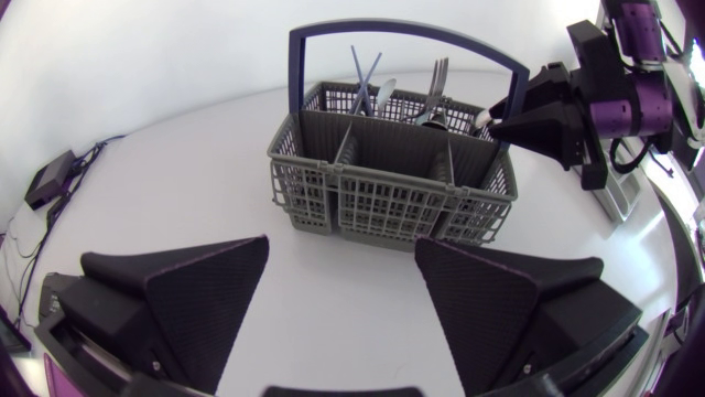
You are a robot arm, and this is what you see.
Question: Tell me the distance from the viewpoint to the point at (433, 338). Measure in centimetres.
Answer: Approximately 20.0 cm.

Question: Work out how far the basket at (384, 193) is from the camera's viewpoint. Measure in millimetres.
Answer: Looks like 206 mm.

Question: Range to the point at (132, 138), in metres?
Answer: Somewhere near 0.443 m.

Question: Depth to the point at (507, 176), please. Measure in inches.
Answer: 7.5 in.

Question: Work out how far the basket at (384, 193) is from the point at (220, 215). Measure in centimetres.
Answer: About 22.3 cm.

